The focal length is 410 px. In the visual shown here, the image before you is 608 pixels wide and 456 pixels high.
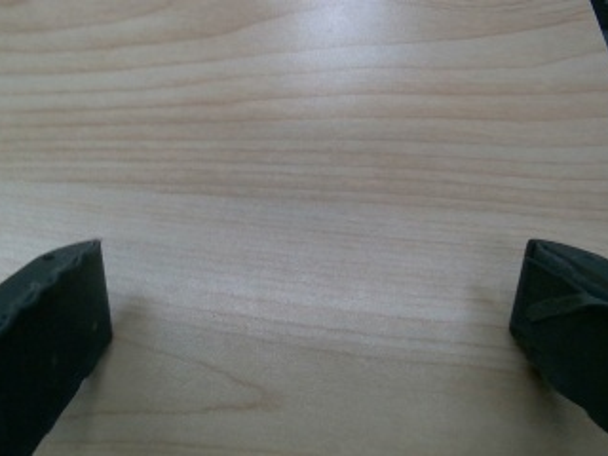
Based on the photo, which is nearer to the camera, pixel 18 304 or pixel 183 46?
pixel 18 304

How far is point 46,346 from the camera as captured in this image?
0.207 feet

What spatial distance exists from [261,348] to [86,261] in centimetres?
4.3

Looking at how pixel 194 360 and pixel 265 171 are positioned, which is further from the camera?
pixel 265 171

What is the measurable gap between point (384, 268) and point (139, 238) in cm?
6.4

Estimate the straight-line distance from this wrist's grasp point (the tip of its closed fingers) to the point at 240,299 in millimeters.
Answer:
23

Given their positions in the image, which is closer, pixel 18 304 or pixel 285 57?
pixel 18 304

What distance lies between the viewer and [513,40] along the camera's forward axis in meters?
0.146

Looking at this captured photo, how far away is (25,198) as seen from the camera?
0.355ft

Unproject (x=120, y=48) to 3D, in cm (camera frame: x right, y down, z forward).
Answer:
(-6.2, -6.1, 13.5)

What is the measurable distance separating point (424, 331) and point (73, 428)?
81 mm

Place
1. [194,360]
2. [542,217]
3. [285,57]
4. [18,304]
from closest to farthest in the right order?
1. [18,304]
2. [194,360]
3. [542,217]
4. [285,57]

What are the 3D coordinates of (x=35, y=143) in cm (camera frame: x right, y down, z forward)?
(-8.0, -2.5, 11.6)

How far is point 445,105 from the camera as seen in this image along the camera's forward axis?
13.1cm

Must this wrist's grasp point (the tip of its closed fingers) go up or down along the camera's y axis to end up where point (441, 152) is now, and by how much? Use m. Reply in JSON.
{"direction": "up", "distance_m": 0.028}

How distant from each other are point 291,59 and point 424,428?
0.113 meters

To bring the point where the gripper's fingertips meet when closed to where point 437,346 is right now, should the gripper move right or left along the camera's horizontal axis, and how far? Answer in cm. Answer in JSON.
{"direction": "right", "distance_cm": 3.0}

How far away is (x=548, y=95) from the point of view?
0.444ft

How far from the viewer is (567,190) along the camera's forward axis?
119 millimetres

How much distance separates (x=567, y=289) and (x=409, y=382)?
38mm

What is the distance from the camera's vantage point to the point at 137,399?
0.290 feet

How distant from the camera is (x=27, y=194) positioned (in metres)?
0.109

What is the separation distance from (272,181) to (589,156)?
0.303ft

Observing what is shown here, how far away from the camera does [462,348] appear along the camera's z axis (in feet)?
0.322

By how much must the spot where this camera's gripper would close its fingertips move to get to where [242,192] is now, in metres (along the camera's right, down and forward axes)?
(-0.018, -0.016, 0.000)

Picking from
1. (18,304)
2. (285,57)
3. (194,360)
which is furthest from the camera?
(285,57)

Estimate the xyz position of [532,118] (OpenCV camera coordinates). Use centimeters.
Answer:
(6.9, -3.3, 13.1)
